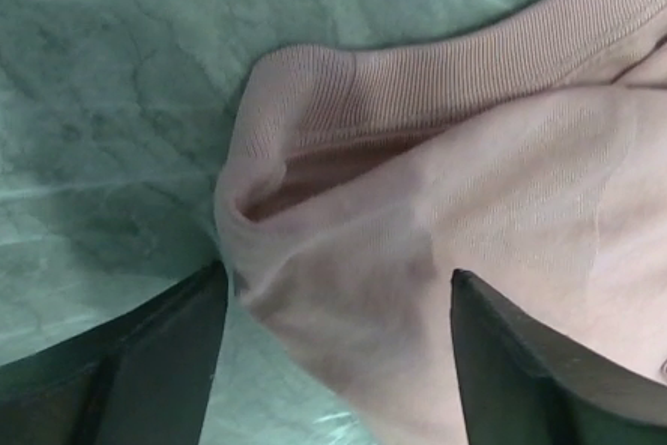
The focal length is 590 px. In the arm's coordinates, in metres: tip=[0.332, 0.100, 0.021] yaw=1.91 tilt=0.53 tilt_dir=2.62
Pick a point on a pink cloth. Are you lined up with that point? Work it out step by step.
Pink cloth: pixel (622, 152)
Where the gripper would land: (335, 279)
Offset right in the picture ≈ 0.084 m
Offset up in the picture ≈ 0.022 m
Picture right, in the arm's axes = (cos(yaw), sin(yaw)) = (cos(1.91), sin(1.91)) = (-0.333, 0.943)
Picture up, in the arm's axes = (-sin(yaw), cos(yaw)) = (-0.943, -0.333)
Move = offset right * picture right + offset up * picture up = 0.084 * (-0.333, 0.943) + 0.022 * (-0.943, -0.333) = (-0.049, 0.072) m
New position = tip + move = (0.332, 0.100) + (-0.049, 0.072) = (0.283, 0.172) m
Length of the move = sqrt((-0.049)^2 + 0.072^2) = 0.087 m
Lined up (within 0.02 m)? 0.087 >= 0.02, so no
